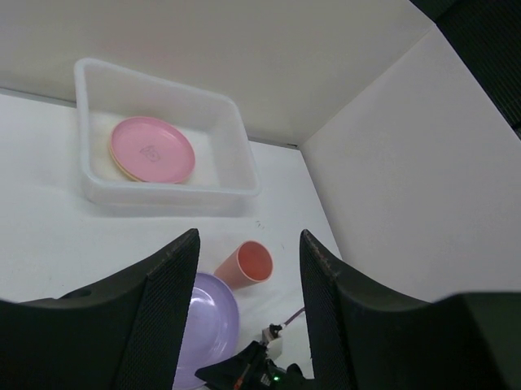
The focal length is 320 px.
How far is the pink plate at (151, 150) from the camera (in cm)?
76.6
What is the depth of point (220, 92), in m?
0.845
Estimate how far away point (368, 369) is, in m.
0.060
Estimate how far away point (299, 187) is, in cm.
106.6
